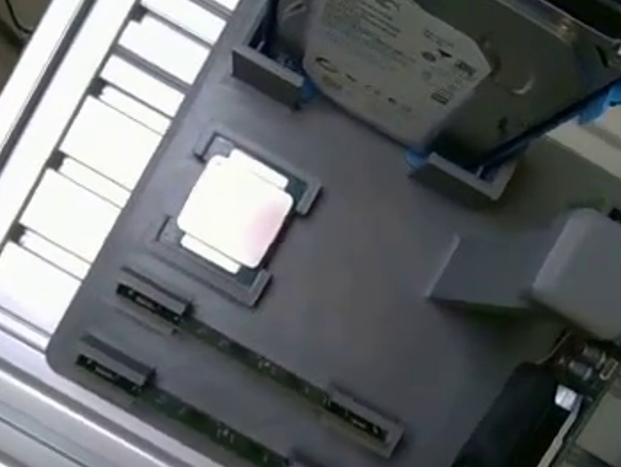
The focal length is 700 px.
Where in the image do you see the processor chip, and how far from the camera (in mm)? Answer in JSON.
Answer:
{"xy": [236, 212], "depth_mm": 312}

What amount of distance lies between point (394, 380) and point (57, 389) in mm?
160

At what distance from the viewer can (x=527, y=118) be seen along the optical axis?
245 millimetres

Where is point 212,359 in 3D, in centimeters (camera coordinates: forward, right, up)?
(32.0, -4.6, -5.9)

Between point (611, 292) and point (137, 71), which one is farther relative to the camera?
point (137, 71)

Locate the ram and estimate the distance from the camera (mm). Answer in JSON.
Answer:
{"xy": [204, 423], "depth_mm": 319}

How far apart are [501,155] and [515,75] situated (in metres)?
0.07

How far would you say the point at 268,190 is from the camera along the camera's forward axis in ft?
1.03

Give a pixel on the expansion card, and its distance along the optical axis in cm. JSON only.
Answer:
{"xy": [524, 443], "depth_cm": 25.8}

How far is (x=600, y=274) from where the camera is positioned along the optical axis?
19.6 centimetres

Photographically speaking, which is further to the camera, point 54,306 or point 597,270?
point 54,306

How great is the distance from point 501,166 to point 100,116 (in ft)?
0.60

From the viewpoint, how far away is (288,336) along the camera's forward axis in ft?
1.06

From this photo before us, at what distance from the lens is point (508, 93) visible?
0.768 ft

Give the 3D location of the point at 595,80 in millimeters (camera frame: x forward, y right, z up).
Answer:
(208, 78, 42)

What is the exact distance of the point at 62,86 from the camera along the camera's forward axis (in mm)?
330

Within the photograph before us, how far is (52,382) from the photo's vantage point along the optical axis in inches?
12.56

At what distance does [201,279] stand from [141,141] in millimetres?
72

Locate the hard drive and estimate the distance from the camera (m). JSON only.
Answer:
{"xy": [435, 34], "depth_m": 0.223}

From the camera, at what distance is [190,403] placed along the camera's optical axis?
12.54 inches

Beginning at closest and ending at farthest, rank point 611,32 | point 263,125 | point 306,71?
point 611,32 → point 306,71 → point 263,125
